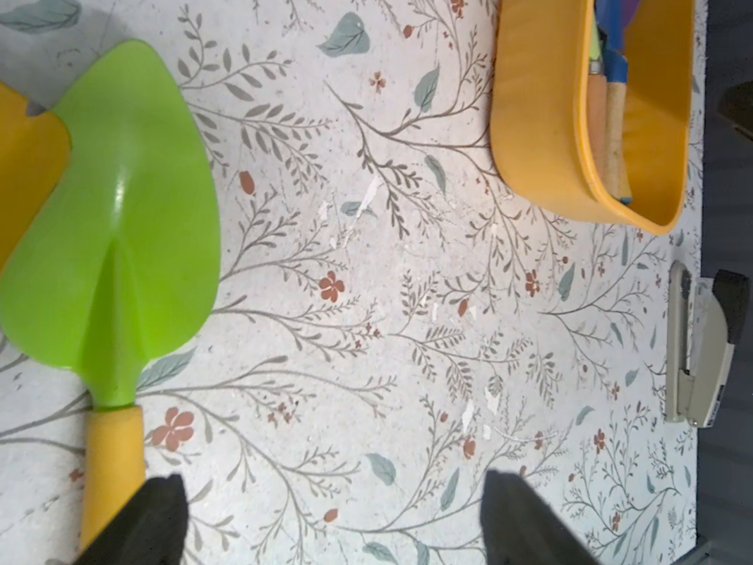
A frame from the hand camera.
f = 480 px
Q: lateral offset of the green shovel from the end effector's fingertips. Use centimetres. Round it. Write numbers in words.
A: Seven centimetres left
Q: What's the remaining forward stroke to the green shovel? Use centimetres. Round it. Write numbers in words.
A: Seven centimetres
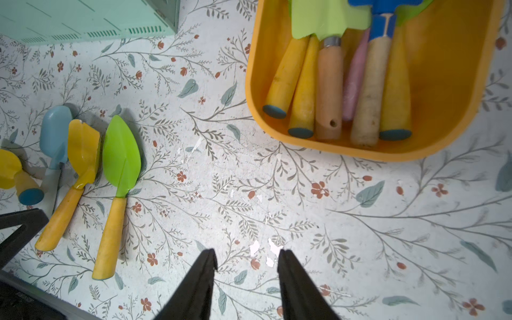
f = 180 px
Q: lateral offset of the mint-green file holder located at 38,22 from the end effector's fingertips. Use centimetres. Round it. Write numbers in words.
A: Thirty-one centimetres left
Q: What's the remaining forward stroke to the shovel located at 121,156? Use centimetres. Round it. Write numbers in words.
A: Seventeen centimetres
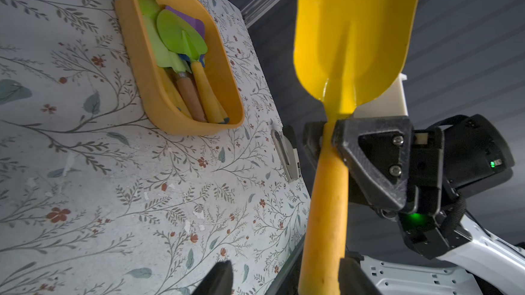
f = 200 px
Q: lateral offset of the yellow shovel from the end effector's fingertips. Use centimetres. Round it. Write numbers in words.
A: Five centimetres right
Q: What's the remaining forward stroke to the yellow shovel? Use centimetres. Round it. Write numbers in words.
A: Nine centimetres
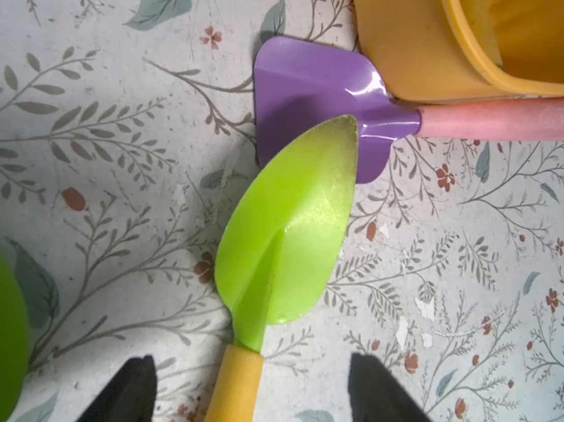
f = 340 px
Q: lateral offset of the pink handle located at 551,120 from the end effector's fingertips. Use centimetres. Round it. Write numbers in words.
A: Seventeen centimetres right
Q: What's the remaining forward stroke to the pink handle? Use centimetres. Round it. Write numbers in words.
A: Thirteen centimetres
